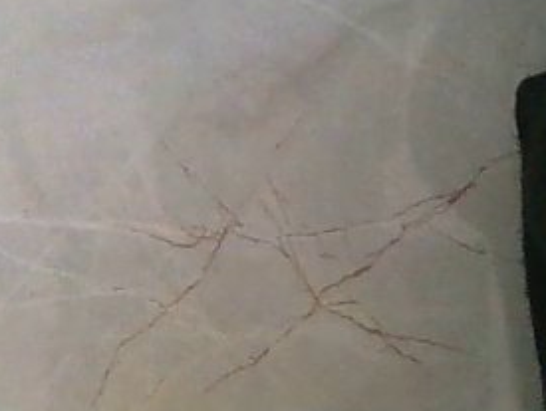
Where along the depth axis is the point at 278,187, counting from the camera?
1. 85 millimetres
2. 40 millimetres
1

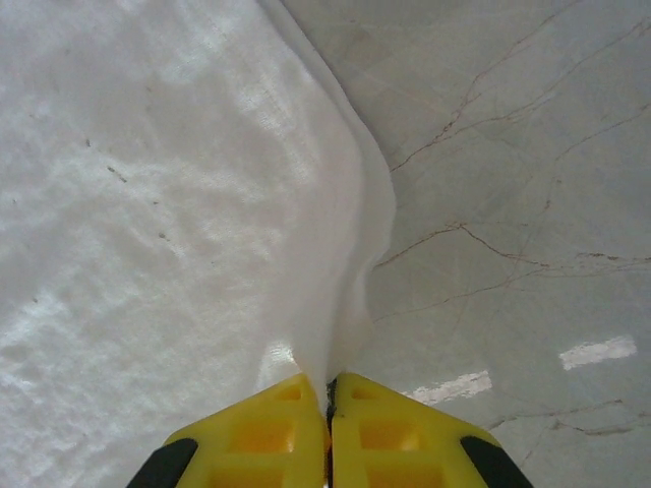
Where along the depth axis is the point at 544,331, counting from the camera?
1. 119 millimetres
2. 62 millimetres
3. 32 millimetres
1

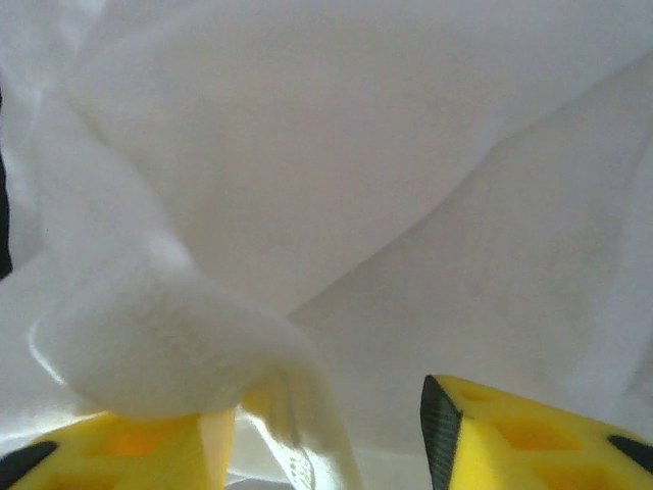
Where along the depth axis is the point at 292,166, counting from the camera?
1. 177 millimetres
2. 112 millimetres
2

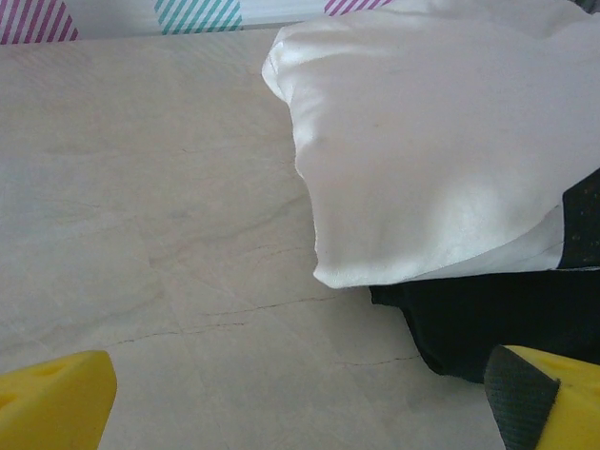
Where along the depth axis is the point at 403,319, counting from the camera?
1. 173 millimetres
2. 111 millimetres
1

